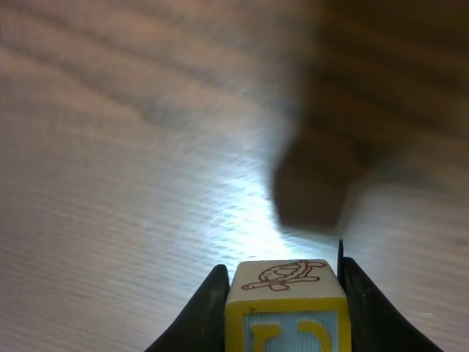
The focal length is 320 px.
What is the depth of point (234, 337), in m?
0.073
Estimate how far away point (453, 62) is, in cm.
9.7
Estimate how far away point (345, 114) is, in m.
0.108
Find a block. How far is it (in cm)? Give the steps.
Location: (285, 314)
Endpoints: (226, 306), (347, 306)
Apparent span = 347 − 226 = 121 px
Actual span ≈ 2.8 cm
Distance from the camera = focal length × actual span ÷ apparent span = 320 × 2.8 ÷ 121 = 7.4 cm
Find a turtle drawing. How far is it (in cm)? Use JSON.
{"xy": [290, 273], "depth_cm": 8.8}
